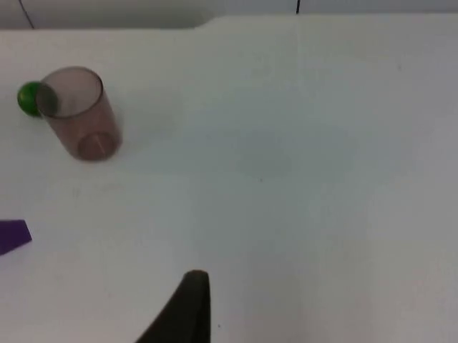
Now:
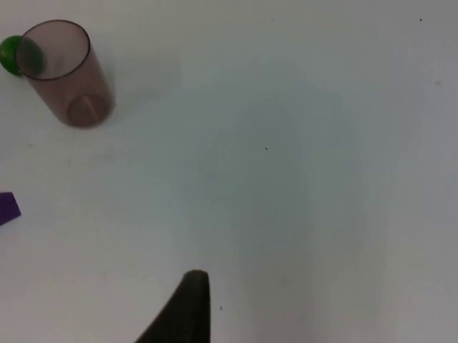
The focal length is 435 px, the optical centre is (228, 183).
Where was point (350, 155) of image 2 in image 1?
[336, 188]
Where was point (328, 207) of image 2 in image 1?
[315, 235]
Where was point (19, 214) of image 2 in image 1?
[30, 240]
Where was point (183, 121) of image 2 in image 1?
[183, 157]
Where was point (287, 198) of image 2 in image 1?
[278, 226]
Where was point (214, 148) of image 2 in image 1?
[211, 181]
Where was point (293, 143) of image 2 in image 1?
[283, 177]
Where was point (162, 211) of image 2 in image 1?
[162, 238]
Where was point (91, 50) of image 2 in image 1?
[104, 93]
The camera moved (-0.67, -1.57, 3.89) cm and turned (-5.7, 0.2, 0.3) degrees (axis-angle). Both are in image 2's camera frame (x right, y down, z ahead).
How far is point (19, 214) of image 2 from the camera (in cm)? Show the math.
Same point in image 1: (30, 240)
Lens distortion: small
Corrected for the turn = (30, 240) rotated by (5.7, -0.2, -0.3) degrees = (30, 197)
Parallax in y = 197 - 214 = -17 px
Pixels from centre = 197 - 183 = 14 px
Depth = (focal length × move down - pixels from centre × move ahead) / parallax = (435 × (-1.57) - 14 × 3.89) / (-17) = (-682.95 - 54.46) / (-17) = -737.41 / (-17) = 43.4 cm
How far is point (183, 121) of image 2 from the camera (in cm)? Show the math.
Same point in image 1: (183, 157)
Lens distortion: small
Corrected for the turn = (183, 157) rotated by (5.7, -0.2, -0.3) degrees = (181, 113)
Parallax in y = 113 - 121 = -8 px, too small to triangulate
Depth by eye ≈ 48.0 cm
